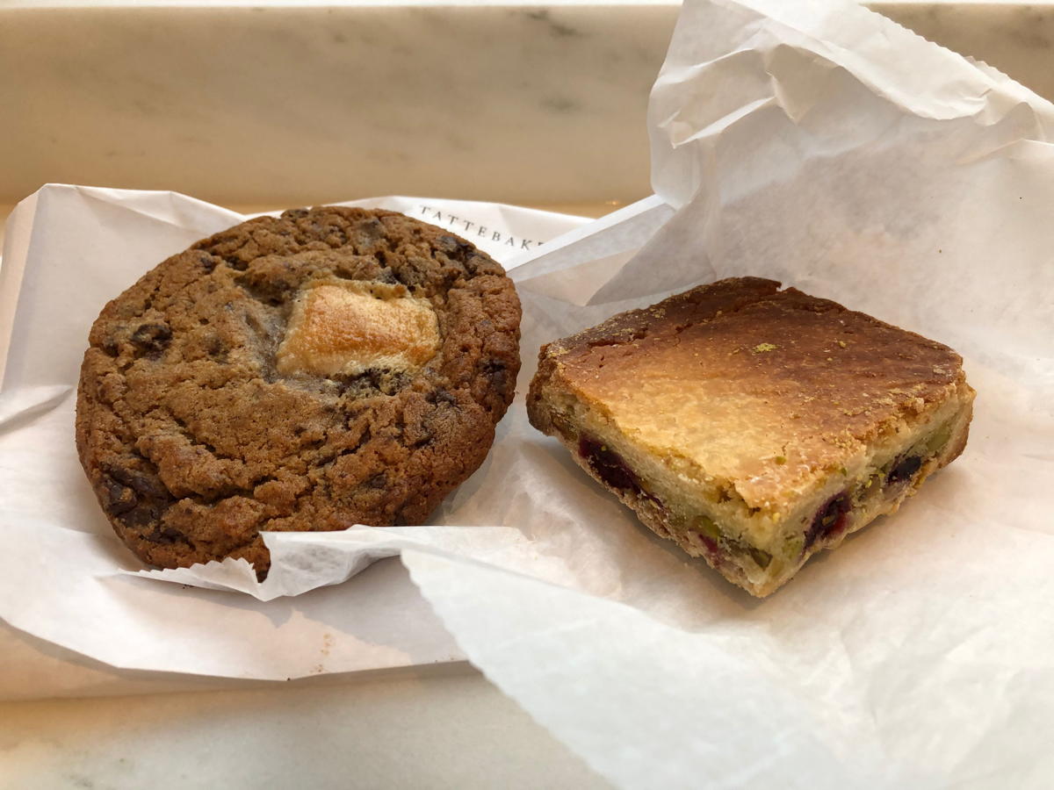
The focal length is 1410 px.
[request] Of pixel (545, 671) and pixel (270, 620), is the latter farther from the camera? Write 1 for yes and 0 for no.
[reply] 1
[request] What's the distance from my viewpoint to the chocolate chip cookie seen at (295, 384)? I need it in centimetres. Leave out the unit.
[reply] 29.6
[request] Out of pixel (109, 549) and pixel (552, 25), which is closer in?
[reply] pixel (109, 549)
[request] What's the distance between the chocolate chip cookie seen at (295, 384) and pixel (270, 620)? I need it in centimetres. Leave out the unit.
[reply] 5.2
